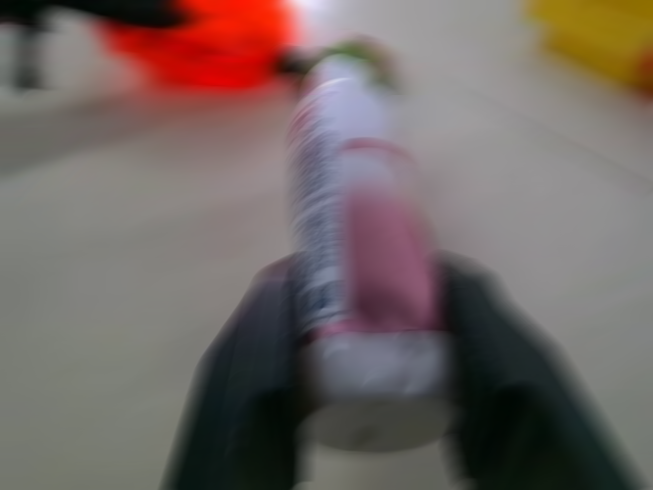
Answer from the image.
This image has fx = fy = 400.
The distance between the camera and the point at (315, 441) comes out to 71 mm.
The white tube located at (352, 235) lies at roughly 73 mm from the camera.
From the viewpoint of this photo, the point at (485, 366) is 59 mm away.
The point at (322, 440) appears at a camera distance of 70 mm.
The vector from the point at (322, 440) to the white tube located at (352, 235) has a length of 36 mm.
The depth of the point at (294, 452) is 63 mm.
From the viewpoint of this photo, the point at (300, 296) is 75 mm away.
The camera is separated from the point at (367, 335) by 64 mm.
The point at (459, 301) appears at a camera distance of 69 mm.
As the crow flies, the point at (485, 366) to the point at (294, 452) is 32 mm.
